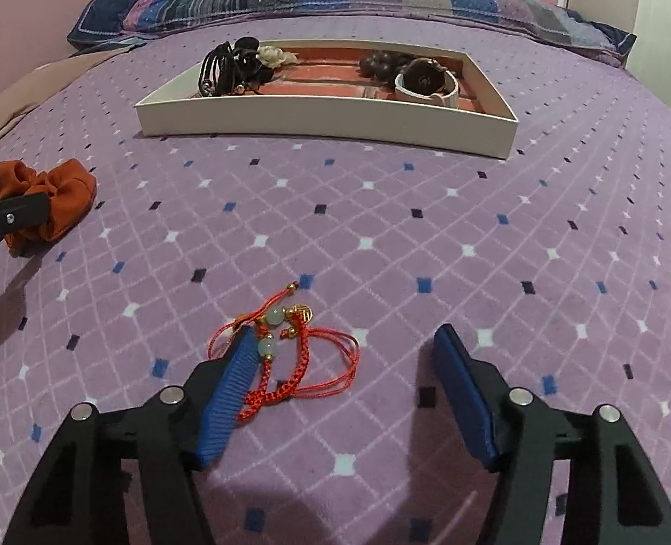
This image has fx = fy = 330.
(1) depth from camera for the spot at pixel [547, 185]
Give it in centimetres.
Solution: It's 20.5 centimetres away.
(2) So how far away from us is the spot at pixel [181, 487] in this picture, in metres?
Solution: That's 0.048 metres.
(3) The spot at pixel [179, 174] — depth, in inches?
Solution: I'd estimate 8.4 inches.
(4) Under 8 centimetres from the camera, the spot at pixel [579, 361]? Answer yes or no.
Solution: No
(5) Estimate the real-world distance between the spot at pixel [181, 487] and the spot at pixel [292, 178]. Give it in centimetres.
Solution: Approximately 18.5 centimetres.
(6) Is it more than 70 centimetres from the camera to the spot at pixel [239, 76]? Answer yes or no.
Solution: No
